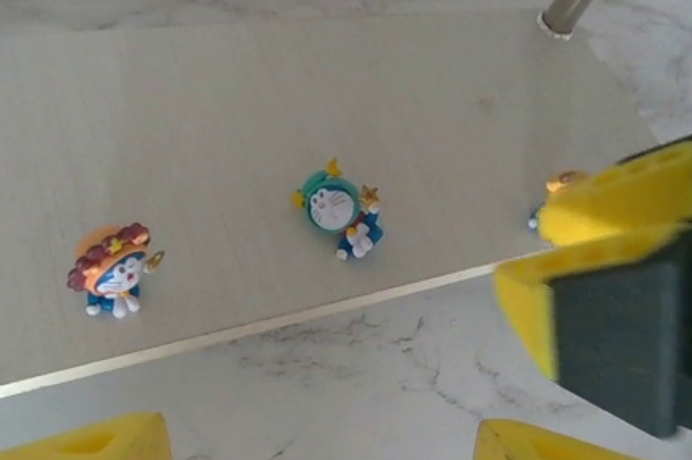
- If the image is rotated 180 degrees, which side of the orange-topped figurine near <115, 254> does the teal-topped figurine near <343, 210> end up on: right or left?
- Left
- Would cropping away the left half of the photo leave the orange-topped figurine near <115, 254> in it?
- No
